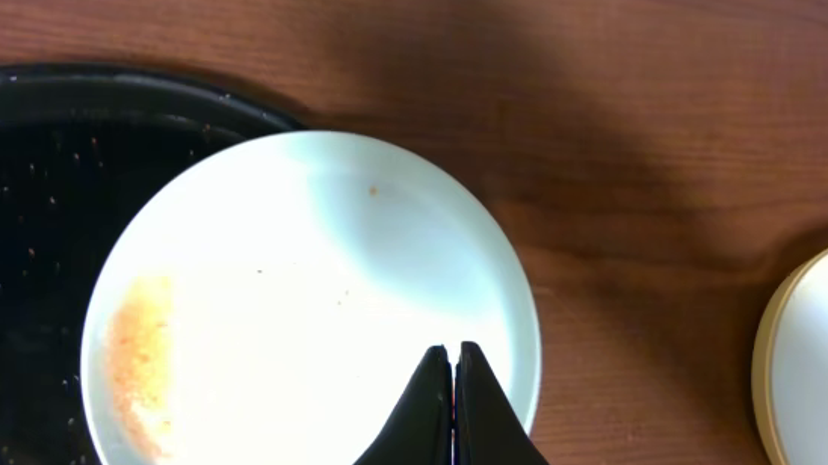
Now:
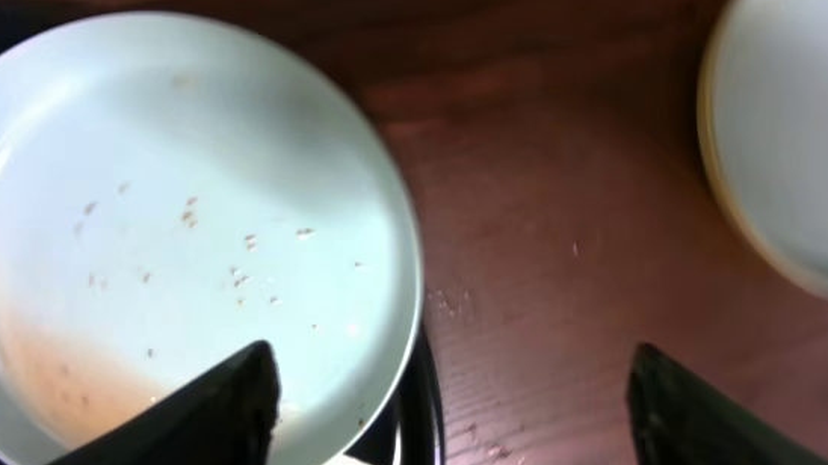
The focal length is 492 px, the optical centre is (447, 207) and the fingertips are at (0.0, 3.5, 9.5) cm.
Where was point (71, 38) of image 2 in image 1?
[316, 140]
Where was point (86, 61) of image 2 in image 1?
[317, 157]
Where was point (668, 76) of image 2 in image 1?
[736, 311]
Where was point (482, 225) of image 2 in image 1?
[563, 390]
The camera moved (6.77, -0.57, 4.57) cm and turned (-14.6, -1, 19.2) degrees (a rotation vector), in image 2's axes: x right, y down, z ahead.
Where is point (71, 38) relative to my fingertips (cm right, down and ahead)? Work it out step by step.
Match in image 1: (316, 140)
Lens distortion: small
Corrected for the turn = (316, 140) rotated by (14.6, 1, -19.2) degrees = (281, 58)
Disparity in x = 281 - 71 = 210 px
Pixels from centre = 281 - 447 = -166 px
Depth = (focal length * move right - pixels from centre * move ahead) / disparity = (492 * 6.77 - (-166) * 4.57) / 210 = (3330.84 - (-758.62)) / 210 = 4089.46 / 210 = 19.5 cm
Right of the camera: about -15.1 cm
Down from the camera: about -6.8 cm
Offset = (right, down, depth) - fingertips = (-15.1, -6.8, 19.5) - (0.0, 3.5, 9.5) = (-15.1, -10.3, 10.0) cm
Is that point where the fingertips would close? no
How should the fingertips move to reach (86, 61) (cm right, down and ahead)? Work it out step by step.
Match in image 1: (317, 157)
Lens distortion: small
Corrected for the turn = (317, 157) rotated by (14.6, 1, -19.2) degrees = (289, 75)
Disparity in x = 289 - 86 = 203 px
Pixels from centre = 289 - 447 = -158 px
Depth = (focal length * move right - pixels from centre * move ahead) / disparity = (492 * 6.77 - (-158) * 4.57) / 203 = (3330.84 - (-722.06)) / 203 = 4052.9 / 203 = 20.0 cm
Right of the camera: about -14.9 cm
Down from the camera: about -6.1 cm
Offset = (right, down, depth) - fingertips = (-14.9, -6.1, 20.0) - (0.0, 3.5, 9.5) = (-14.9, -9.6, 10.5) cm
Is that point where the fingertips would close? no
